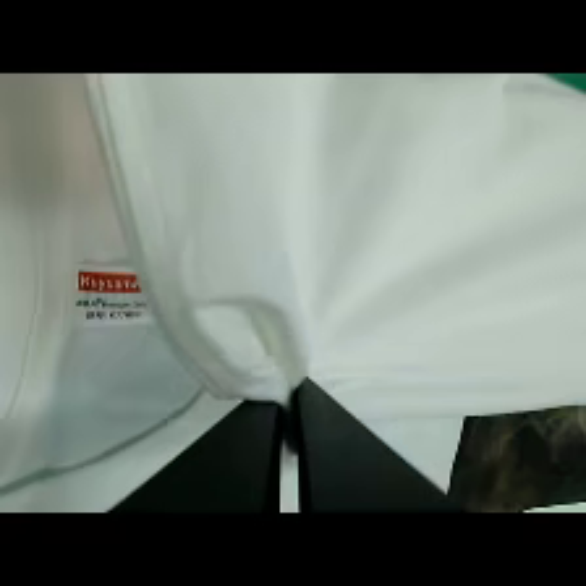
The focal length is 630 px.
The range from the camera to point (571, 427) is 32.2 centimetres.
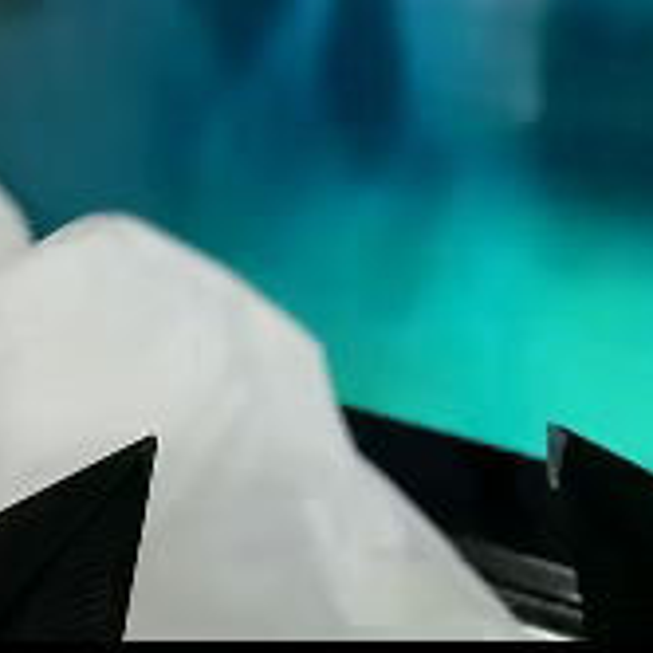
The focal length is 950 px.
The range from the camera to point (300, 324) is 35.7 centimetres.
